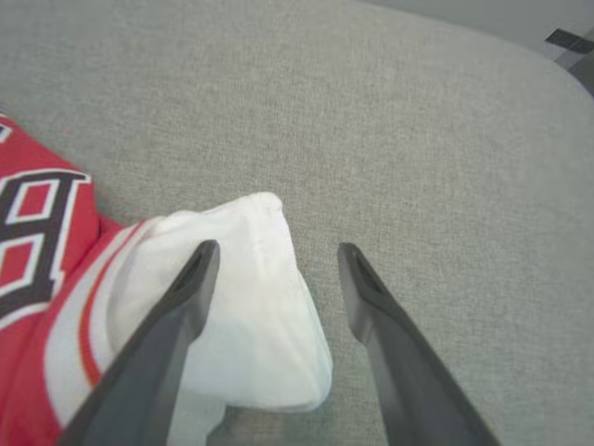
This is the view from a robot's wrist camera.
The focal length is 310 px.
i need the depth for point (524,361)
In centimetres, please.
16.4 centimetres

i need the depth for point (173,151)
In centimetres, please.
15.2 centimetres

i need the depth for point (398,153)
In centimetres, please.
18.7 centimetres

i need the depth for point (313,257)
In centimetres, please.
15.1 centimetres

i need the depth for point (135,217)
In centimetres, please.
13.6 centimetres

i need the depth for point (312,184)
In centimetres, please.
16.5 centimetres

